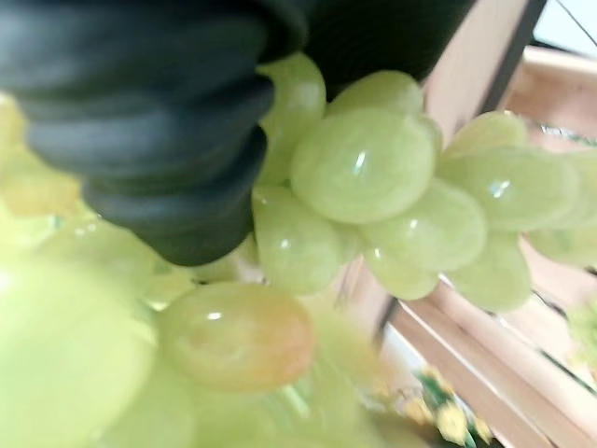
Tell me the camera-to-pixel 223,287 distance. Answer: approx. 7.2 cm
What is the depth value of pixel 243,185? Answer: approx. 5.9 cm
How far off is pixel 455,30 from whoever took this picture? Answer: approx. 6.7 cm
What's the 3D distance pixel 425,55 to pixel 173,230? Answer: approx. 7.2 cm
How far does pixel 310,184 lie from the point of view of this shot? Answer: approx. 6.9 cm
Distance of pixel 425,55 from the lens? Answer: approx. 7.3 cm
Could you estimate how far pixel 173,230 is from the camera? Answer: approx. 5.7 cm
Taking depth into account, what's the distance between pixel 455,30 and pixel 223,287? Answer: approx. 8.1 cm
